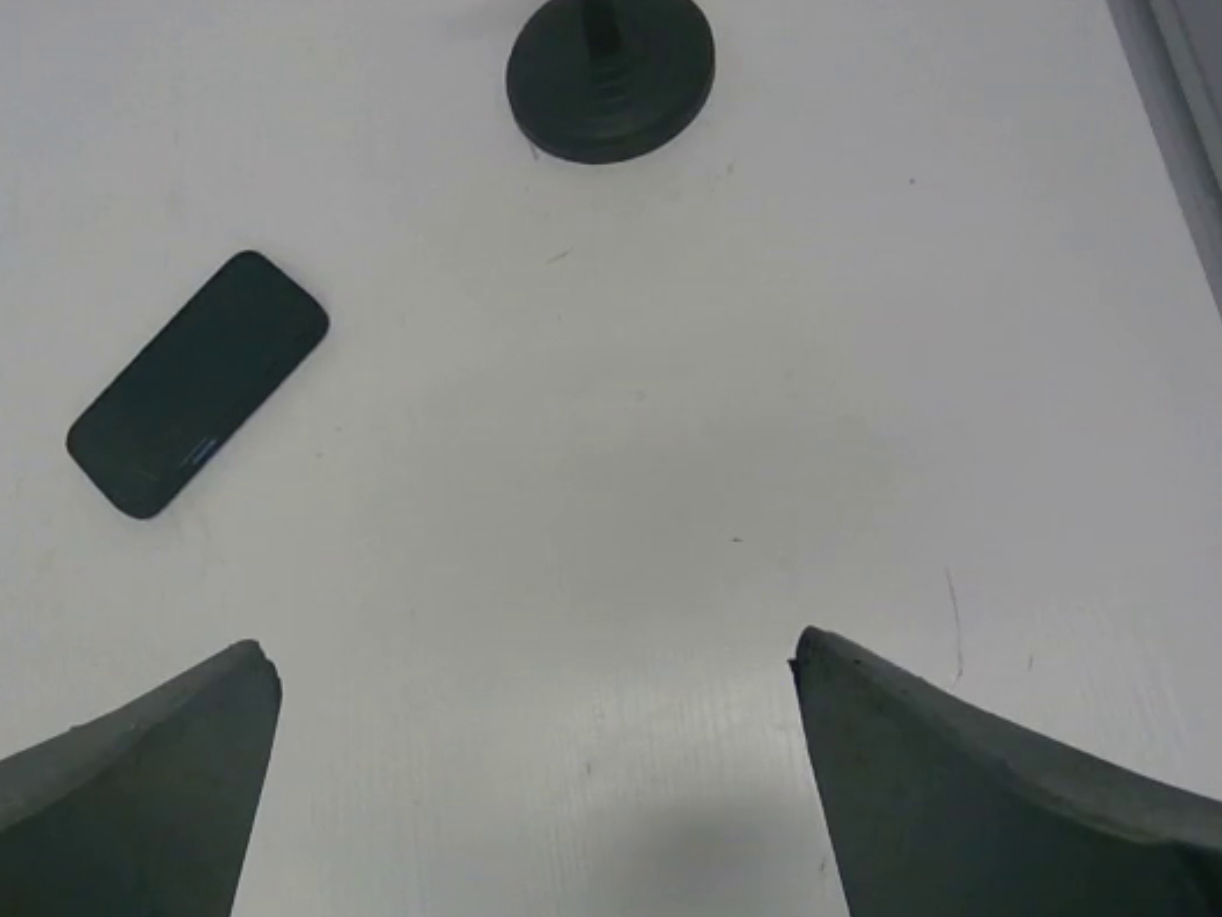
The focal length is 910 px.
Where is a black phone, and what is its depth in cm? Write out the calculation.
Location: (248, 329)
Endpoints: (98, 487), (293, 280)
Size in the image = sqrt((293 - 98)^2 + (487 - 280)^2) = 284 px
Real size: about 15.0 cm
Depth = focal length * real size / size in the image = 910 * 15.0 / 284 = 48.1 cm
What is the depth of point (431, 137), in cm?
49.5
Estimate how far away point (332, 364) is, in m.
0.470
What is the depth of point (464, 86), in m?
0.500
